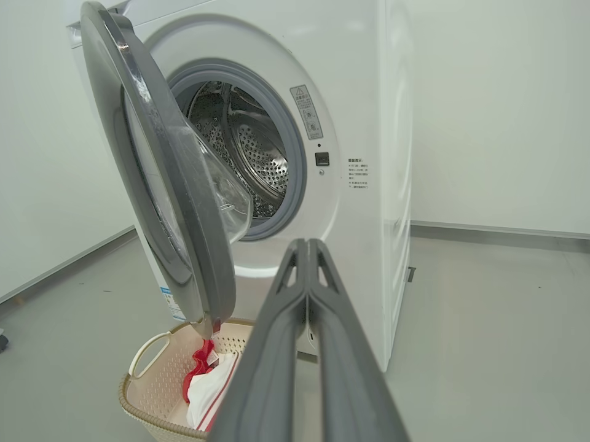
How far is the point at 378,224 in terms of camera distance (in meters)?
0.454

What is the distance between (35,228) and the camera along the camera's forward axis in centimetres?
107.2

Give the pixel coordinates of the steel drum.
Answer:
[247,148]

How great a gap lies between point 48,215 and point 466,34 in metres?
1.483

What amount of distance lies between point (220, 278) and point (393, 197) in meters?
0.333

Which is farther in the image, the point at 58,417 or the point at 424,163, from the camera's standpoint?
the point at 424,163

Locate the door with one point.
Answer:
(166,183)

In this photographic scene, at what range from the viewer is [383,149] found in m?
0.411

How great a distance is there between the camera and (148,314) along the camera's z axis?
0.919 meters

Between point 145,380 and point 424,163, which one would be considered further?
point 424,163

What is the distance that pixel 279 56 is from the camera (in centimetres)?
40.1

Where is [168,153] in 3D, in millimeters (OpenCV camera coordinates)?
(-104, -55, 247)

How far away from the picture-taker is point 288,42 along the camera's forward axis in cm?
38.1

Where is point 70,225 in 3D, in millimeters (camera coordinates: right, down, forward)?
(-894, 18, 1180)

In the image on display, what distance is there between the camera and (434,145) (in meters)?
0.928

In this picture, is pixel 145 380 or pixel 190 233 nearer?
pixel 190 233

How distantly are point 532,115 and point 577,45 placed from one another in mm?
179

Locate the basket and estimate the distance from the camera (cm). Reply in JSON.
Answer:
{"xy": [160, 393], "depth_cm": 57.6}

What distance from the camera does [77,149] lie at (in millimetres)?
1143

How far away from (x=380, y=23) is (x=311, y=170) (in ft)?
0.697
